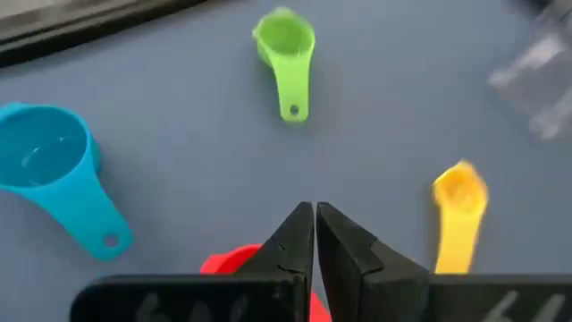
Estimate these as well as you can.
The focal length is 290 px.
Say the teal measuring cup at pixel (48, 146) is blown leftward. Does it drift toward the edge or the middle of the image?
the edge

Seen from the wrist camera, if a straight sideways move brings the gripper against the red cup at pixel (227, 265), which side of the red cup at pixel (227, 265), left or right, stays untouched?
left

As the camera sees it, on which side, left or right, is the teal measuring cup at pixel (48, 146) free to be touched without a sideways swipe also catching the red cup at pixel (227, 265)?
left

